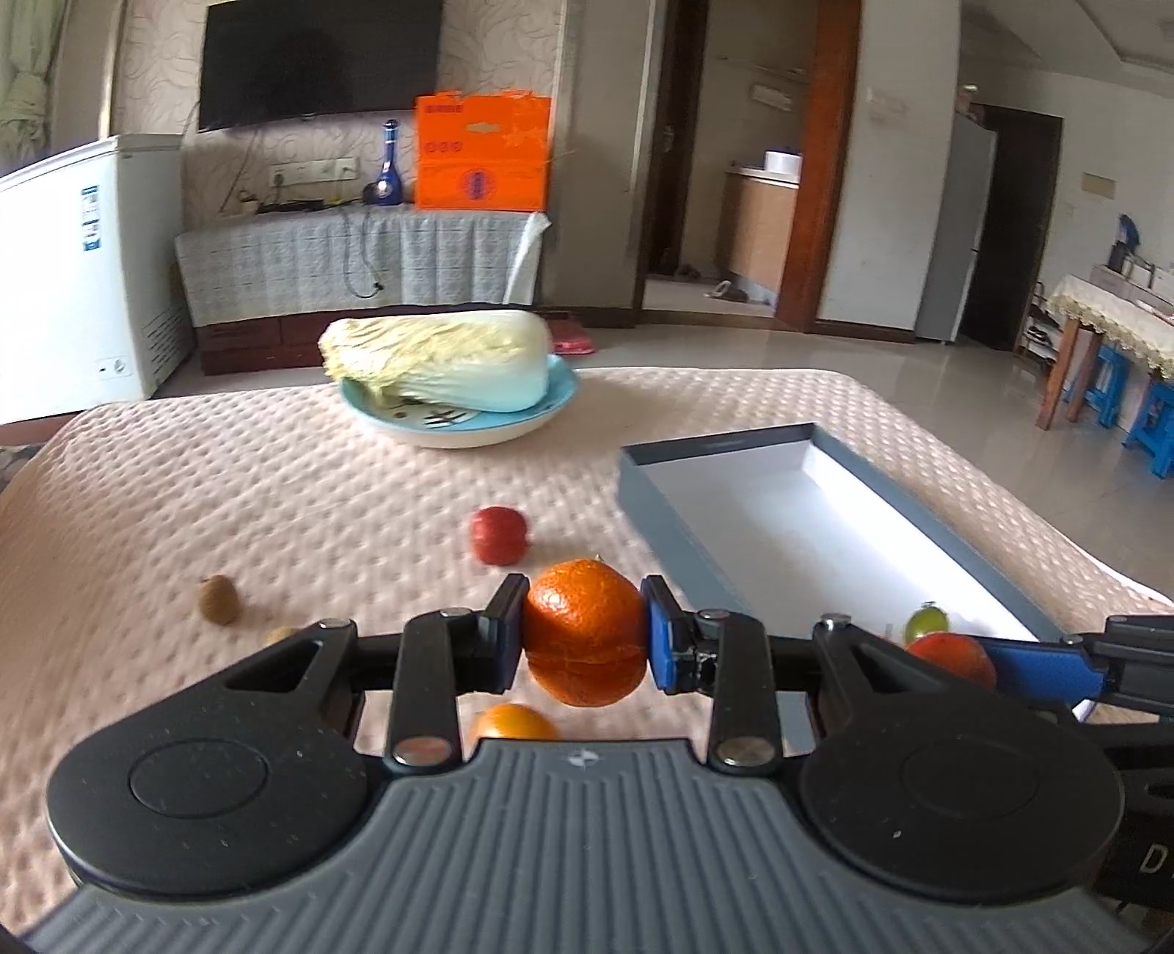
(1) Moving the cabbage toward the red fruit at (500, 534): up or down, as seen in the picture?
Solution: down
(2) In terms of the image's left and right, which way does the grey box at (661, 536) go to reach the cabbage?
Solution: left
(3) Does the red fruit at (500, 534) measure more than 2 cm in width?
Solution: yes
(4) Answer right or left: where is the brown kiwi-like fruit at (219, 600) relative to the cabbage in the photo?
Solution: left
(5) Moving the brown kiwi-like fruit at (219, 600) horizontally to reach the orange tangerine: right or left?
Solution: right
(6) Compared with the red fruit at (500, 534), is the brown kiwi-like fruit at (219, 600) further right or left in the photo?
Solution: left
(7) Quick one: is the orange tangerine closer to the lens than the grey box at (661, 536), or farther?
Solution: closer
